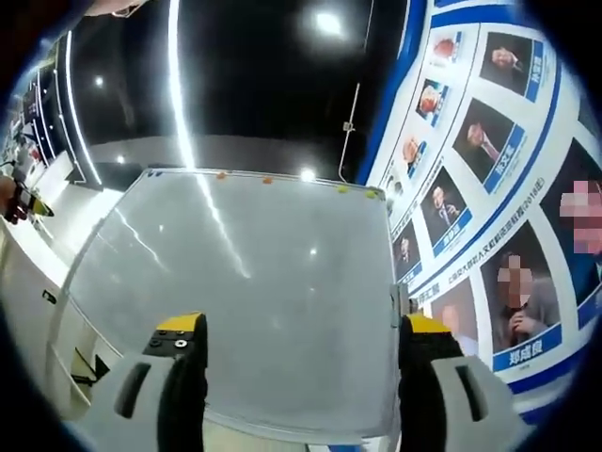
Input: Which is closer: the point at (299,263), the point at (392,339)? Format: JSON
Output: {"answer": "point at (392,339)"}
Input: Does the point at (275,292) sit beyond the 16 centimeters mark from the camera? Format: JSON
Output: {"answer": true}
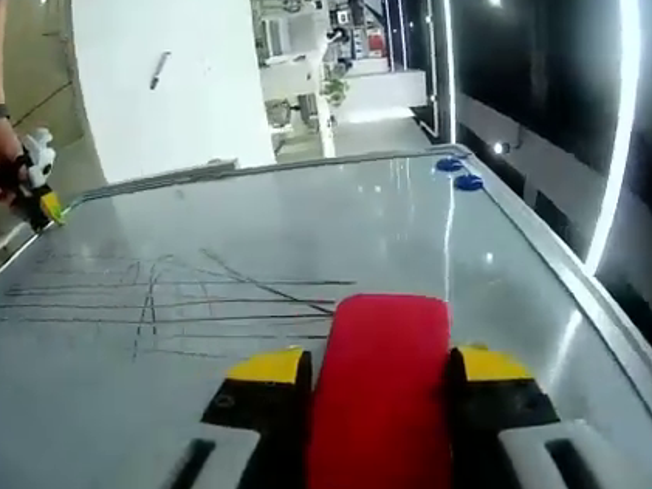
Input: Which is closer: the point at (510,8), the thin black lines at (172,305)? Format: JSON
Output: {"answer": "thin black lines at (172,305)"}
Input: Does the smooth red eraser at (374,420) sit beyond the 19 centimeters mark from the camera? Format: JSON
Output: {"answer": false}
